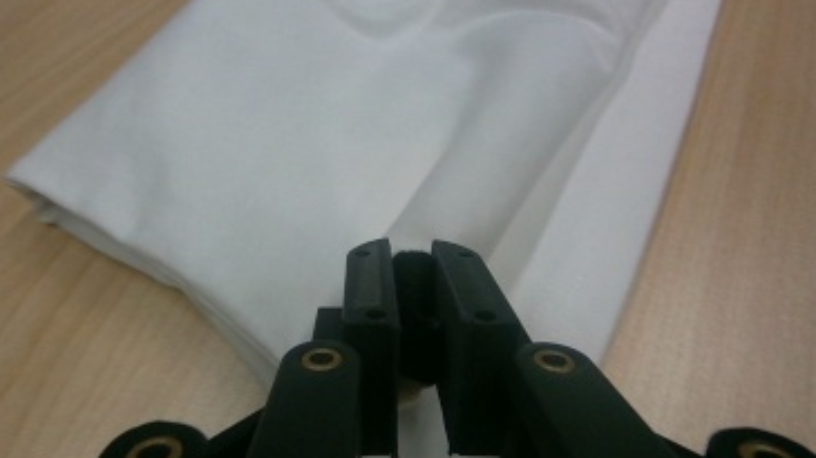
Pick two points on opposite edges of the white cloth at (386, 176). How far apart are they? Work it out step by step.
Real span ≈ 21.0 cm
Opposite edges: (10, 176), (665, 176)
Apparent span = 665 - 10 = 655 px
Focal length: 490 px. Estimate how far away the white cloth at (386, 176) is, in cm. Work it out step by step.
Distance = focal length × real span / apparent span = 490 × 21.0 / 655 = 15.7 cm
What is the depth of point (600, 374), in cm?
6.5
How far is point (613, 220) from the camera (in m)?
0.135
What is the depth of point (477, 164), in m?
0.153
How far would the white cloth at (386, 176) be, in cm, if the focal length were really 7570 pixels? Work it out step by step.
Distance = focal length × real span / apparent span = 7570 × 21.0 / 655 = 242.7 cm
